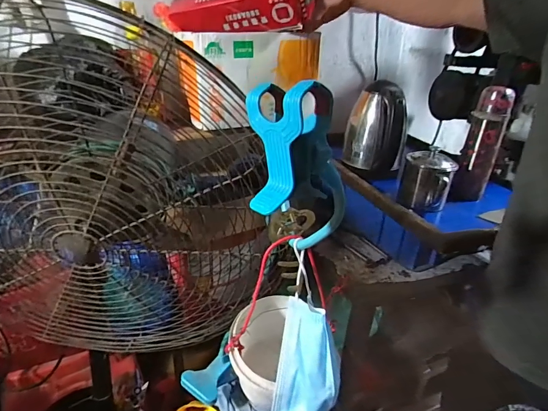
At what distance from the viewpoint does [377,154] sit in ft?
2.74

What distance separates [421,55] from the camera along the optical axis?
4.359ft

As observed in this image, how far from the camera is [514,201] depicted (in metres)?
0.54

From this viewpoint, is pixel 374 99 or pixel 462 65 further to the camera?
pixel 462 65

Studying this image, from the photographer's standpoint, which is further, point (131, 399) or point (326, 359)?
point (131, 399)

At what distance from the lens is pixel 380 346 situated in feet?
4.65

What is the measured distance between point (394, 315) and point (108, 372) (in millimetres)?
1006

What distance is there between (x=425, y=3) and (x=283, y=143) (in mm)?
747

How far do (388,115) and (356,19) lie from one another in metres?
0.53

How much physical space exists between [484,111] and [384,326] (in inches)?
37.72

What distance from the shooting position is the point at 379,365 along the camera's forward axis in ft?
4.68

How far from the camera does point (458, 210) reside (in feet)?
2.78

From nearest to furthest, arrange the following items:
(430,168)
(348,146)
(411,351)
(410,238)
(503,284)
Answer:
(503,284) → (430,168) → (410,238) → (348,146) → (411,351)

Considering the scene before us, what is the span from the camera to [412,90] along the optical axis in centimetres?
137.3

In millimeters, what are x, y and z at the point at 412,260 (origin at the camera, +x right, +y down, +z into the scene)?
(322, 129, 824)

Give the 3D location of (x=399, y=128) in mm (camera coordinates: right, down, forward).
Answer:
(272, -166, 768)

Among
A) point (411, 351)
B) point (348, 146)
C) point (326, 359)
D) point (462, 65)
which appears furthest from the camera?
point (411, 351)

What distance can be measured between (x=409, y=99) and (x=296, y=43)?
78.4 centimetres

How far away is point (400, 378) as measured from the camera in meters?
1.38

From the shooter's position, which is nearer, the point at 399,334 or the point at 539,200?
the point at 539,200

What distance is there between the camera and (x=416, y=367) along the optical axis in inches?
52.42

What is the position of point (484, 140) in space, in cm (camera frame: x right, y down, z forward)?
(44.6, -13.8, 75.0)

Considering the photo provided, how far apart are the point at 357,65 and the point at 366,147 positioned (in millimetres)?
479
